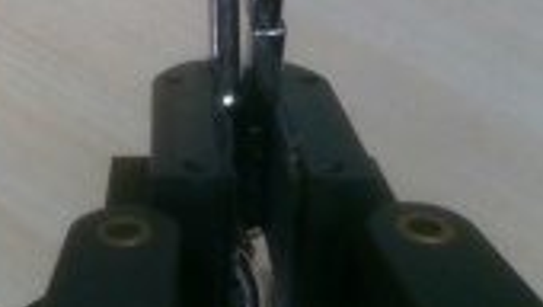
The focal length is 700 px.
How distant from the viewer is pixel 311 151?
0.262ft

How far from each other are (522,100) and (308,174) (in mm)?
109

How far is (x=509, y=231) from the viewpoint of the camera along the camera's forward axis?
0.169 m

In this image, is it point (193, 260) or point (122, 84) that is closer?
point (193, 260)

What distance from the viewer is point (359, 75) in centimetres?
17.1

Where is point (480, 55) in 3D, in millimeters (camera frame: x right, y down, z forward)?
(49, -23, 171)

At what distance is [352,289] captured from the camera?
78 millimetres

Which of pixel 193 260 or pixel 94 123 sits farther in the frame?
pixel 94 123

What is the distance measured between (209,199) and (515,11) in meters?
0.121

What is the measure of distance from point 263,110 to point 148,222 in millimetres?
26

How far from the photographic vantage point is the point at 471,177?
6.67 inches

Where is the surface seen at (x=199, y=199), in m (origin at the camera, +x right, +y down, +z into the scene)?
(-0.008, 0.005, 0.076)

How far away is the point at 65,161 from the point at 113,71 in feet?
0.084

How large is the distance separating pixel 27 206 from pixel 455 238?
0.418 feet

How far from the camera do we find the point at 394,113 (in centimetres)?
17.0

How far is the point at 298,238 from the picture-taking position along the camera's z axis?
7.8cm

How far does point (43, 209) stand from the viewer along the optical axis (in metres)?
0.170

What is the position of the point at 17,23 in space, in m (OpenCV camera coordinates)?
(-0.066, -0.034, 0.173)

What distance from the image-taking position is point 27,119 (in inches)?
6.75

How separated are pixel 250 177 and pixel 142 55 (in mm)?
87
